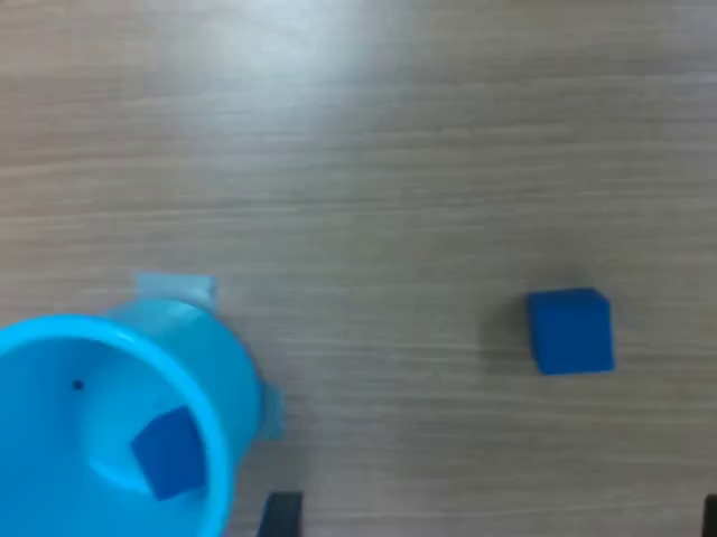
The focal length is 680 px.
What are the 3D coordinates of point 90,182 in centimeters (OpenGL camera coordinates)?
(-10.8, 3.5, -27.8)

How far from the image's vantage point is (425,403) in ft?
0.914

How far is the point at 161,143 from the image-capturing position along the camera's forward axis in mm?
273

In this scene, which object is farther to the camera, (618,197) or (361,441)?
(361,441)

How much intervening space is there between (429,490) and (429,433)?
2.4 cm

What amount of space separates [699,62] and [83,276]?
0.251m

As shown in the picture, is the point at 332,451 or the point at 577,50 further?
the point at 332,451

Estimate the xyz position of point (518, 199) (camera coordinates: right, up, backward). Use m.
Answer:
(0.062, 0.027, -0.263)

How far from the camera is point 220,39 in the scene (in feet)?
0.868

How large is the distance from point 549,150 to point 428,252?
0.059 m

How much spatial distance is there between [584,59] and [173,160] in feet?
0.529

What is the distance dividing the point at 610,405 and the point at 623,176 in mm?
90

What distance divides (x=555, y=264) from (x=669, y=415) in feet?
0.245

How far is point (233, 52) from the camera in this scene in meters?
0.265

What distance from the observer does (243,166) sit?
27.1 centimetres

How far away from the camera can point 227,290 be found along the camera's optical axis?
0.280 m

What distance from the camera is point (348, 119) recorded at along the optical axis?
26.5cm

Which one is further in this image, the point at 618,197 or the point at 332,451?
the point at 332,451

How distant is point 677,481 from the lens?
10.77 inches

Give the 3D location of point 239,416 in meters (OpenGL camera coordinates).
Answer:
(-0.042, -0.052, -0.242)

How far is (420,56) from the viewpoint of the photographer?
0.258 metres
